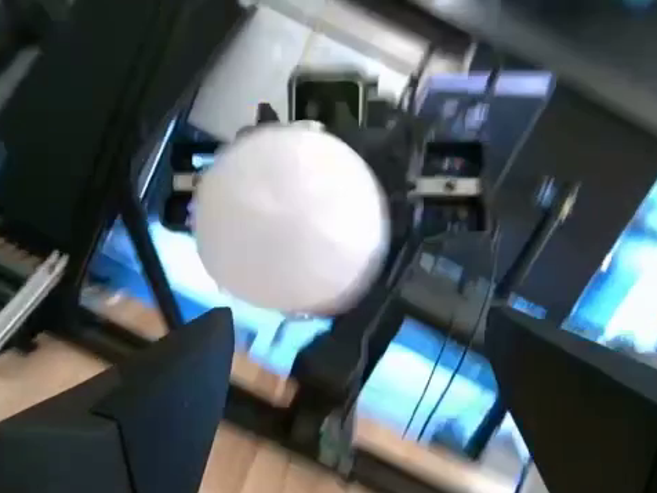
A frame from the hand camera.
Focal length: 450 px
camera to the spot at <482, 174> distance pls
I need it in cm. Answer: It's 24.8 cm away.
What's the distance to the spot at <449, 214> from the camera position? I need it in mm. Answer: Roughly 254 mm.
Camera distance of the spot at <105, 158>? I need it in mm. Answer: Approximately 515 mm.
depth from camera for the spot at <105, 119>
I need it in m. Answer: It's roughly 0.507 m from the lens.
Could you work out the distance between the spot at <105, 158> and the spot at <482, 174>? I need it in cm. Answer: Looks like 44.1 cm.
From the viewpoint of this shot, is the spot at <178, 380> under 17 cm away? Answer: yes
